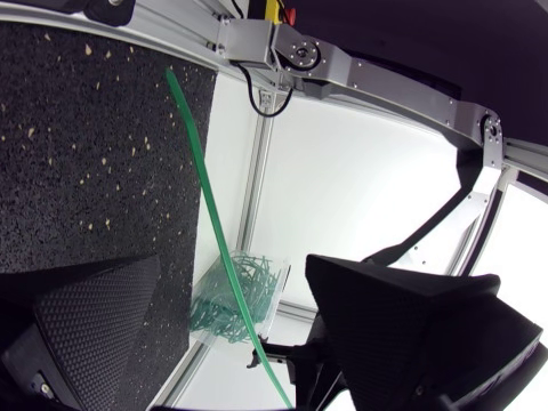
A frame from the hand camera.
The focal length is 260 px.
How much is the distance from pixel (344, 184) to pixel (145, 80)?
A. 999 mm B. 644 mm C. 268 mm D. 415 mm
B. 644 mm
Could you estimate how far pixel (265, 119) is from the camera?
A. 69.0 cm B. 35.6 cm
A. 69.0 cm
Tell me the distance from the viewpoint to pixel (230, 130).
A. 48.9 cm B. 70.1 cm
A. 48.9 cm
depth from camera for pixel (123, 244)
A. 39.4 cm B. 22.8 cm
B. 22.8 cm
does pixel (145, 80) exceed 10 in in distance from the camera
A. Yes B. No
B. No
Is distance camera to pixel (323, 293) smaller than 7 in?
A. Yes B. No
A. Yes
